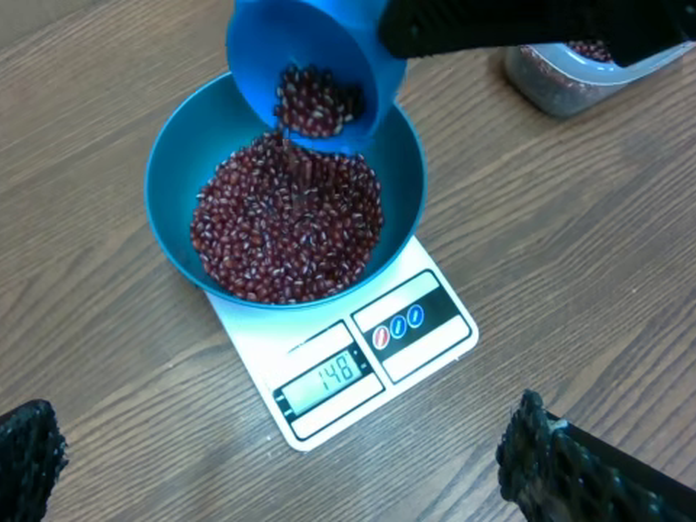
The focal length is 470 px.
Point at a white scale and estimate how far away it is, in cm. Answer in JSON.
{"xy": [335, 355], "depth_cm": 32.2}
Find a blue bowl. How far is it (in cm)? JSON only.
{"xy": [212, 125], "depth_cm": 32.5}
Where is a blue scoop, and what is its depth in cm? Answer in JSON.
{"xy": [319, 34], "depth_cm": 21.5}
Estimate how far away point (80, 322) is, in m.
0.360
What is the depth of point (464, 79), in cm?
42.0
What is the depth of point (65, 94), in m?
0.440
